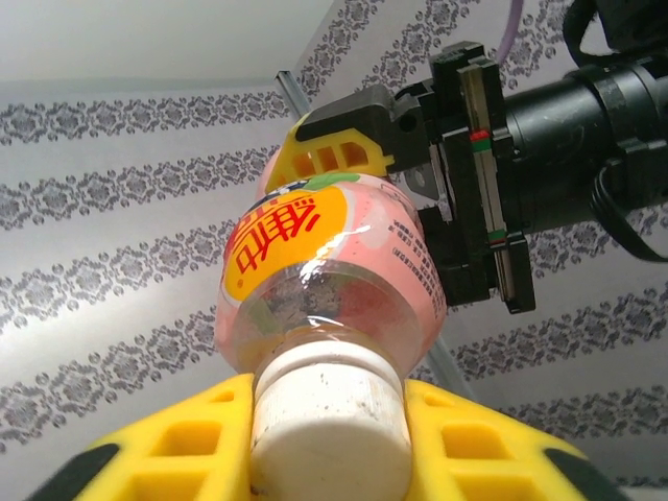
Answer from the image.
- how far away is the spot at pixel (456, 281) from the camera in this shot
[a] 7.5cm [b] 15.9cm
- b
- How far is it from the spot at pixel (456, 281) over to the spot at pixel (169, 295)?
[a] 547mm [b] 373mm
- a
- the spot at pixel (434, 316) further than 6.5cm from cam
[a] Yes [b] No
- a
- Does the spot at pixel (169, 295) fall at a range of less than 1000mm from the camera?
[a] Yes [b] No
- a
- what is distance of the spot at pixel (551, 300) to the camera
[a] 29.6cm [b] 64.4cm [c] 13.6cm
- b
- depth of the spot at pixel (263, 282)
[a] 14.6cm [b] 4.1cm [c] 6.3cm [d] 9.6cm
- d
